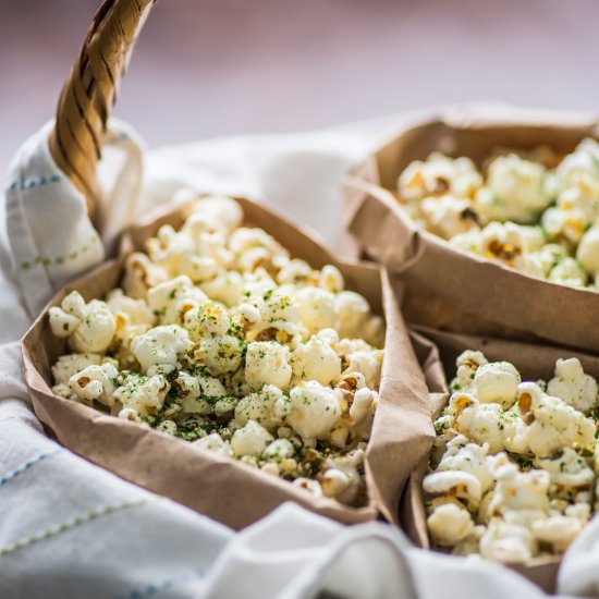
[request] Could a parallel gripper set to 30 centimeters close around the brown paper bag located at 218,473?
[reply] yes
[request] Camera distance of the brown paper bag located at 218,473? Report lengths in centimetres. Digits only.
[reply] 43.4
